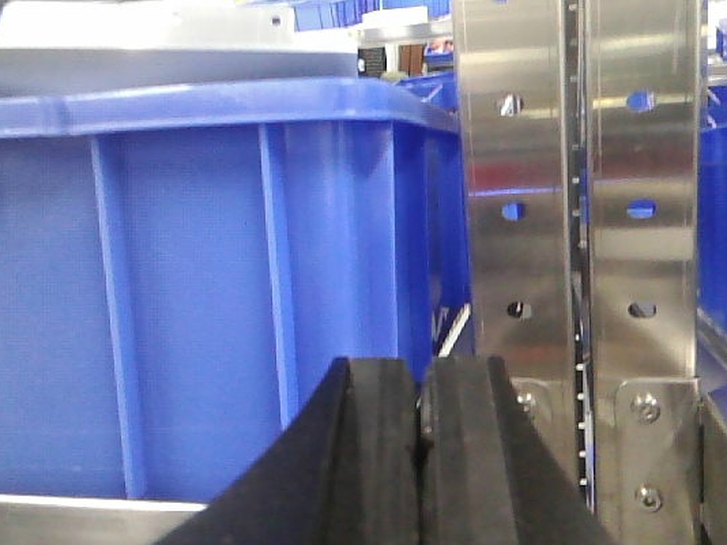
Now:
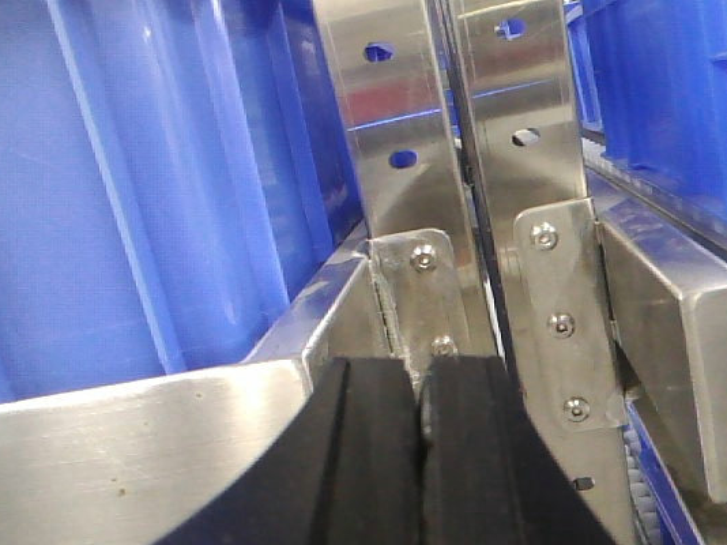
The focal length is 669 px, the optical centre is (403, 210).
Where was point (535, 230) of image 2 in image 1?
[638, 400]
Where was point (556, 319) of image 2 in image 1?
[645, 491]
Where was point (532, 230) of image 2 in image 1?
[635, 400]
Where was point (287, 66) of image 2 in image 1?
[425, 203]
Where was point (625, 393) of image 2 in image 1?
out of view
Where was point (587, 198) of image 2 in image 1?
[695, 378]
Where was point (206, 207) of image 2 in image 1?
[350, 345]
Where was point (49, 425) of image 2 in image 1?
hidden
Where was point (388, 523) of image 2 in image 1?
on the gripper
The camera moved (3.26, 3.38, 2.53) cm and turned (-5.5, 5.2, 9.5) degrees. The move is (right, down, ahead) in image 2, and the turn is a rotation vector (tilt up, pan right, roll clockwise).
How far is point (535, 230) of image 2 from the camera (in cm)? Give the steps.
In image 1: (638, 400)
Lens distortion: small
Corrected for the turn = (638, 400) rotated by (5.5, -5.2, -9.5) degrees = (589, 294)
Shift in y = 294 - 230 = 64 px
Pixels from centre = 294 - 210 = 84 px
Depth = (focal length · move down - pixels from centre · move ahead) / shift = (669 · 3.38 - 84 · 2.53) / 64 = (2261.22 - 212.52) / 64 = 2048.7 / 64 = 32.0 cm
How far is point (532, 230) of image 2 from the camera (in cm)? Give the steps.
In image 1: (635, 400)
Lens distortion: small
Corrected for the turn = (635, 400) rotated by (5.5, -5.2, -9.5) degrees = (587, 294)
Shift in y = 294 - 230 = 64 px
Pixels from centre = 294 - 210 = 84 px
Depth = (focal length · move down - pixels from centre · move ahead) / shift = (669 · 3.38 - 84 · 2.53) / 64 = (2261.22 - 212.52) / 64 = 2048.7 / 64 = 32.0 cm
